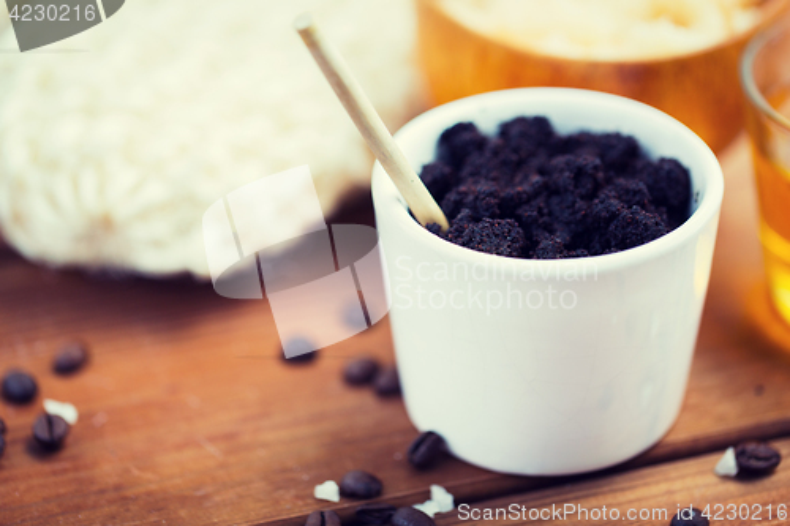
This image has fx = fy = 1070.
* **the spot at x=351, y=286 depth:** 0.29 metres.
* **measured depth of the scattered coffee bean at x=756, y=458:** 0.24 metres.
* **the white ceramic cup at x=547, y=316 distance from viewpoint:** 0.21 metres.
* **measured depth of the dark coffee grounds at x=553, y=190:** 0.24 metres.
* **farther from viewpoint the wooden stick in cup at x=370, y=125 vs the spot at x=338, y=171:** The spot at x=338, y=171.
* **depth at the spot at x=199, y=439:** 0.26 metres.
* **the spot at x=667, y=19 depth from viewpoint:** 0.28 metres.
